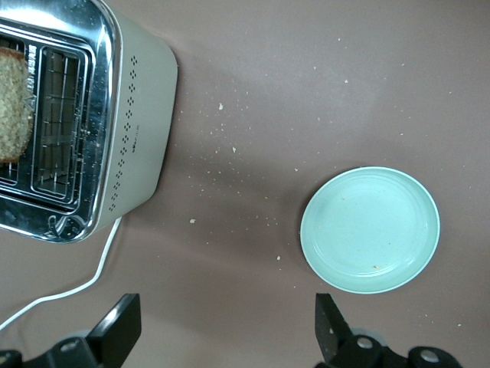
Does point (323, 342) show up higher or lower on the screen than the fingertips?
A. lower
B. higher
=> A. lower
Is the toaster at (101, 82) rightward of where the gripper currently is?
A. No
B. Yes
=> A. No
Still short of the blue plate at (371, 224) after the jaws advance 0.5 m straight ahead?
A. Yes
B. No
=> B. No
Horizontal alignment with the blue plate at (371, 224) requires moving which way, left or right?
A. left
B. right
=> B. right
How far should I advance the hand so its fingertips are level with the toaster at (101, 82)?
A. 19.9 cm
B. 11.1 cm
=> B. 11.1 cm
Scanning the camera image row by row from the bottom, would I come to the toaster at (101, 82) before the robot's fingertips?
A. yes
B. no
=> B. no
